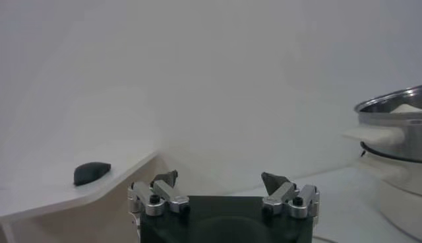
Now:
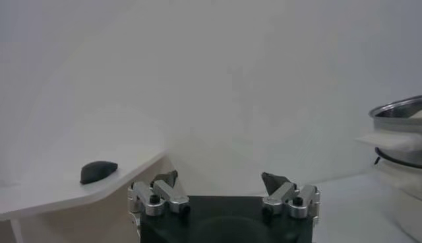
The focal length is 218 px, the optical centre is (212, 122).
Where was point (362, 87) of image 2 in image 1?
[348, 83]
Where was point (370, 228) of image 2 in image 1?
[356, 217]
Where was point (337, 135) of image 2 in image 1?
[326, 130]
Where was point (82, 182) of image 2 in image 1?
[75, 184]
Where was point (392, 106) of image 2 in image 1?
[376, 101]
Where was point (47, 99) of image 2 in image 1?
[35, 100]
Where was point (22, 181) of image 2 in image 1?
[12, 185]
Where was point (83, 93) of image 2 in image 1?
[72, 94]
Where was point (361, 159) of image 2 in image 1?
[348, 152]
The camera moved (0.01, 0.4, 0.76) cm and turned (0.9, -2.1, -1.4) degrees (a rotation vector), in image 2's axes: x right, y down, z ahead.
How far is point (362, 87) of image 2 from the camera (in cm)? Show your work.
In image 1: (348, 83)
Lens distortion: small
Without the rotation = (348, 83) rotated by (-0.9, 2.1, 1.4) degrees = (360, 89)
Parallax in x = 360 − 362 = -2 px, too small to triangulate
Depth by eye ≈ 61.2 cm
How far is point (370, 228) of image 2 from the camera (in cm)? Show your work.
In image 1: (356, 217)
Lens distortion: small
Without the rotation = (356, 217) rotated by (-0.9, 2.1, 1.4) degrees = (366, 227)
Parallax in x = 366 − 370 = -4 px, too small to triangulate
Depth by eye ≈ 42.1 cm
